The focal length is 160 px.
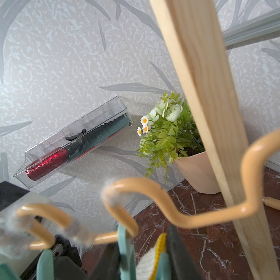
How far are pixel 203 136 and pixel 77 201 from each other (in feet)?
2.117

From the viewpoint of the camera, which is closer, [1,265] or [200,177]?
[1,265]

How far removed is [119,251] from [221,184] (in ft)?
0.253

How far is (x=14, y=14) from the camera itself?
0.425 metres

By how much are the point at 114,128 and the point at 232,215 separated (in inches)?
16.38

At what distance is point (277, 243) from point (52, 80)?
70.5 cm

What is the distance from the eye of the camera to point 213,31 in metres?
0.074

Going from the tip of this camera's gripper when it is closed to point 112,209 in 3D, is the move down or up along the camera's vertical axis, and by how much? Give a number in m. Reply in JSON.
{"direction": "up", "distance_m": 0.020}

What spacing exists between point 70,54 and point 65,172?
368 mm

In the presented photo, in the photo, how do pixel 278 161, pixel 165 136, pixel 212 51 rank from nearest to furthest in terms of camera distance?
pixel 212 51 < pixel 165 136 < pixel 278 161

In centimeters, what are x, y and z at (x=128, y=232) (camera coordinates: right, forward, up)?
(-0.6, 8.0, -4.4)

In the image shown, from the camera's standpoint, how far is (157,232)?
0.514 m

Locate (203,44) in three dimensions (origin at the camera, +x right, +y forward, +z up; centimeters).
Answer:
(3.0, 7.3, 4.2)

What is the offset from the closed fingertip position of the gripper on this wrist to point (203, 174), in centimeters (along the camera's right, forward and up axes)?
(18.6, 36.4, -4.5)

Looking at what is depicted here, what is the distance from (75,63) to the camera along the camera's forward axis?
1.604ft

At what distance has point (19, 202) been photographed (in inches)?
4.66

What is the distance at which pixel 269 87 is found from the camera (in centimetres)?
38.9

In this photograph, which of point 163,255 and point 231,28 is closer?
point 163,255

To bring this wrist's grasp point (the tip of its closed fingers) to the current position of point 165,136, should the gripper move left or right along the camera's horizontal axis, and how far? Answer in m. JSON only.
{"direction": "right", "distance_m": 0.057}

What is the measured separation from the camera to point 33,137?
0.524 meters

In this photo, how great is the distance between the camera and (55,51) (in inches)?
18.46

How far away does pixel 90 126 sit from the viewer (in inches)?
21.46

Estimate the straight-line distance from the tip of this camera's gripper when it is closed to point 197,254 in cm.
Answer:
41.5

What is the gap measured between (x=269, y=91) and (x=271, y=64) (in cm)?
6.7

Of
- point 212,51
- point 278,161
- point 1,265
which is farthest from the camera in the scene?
point 278,161

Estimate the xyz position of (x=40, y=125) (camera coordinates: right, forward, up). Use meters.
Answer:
(-0.321, 0.518, 0.044)

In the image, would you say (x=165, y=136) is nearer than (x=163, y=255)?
No
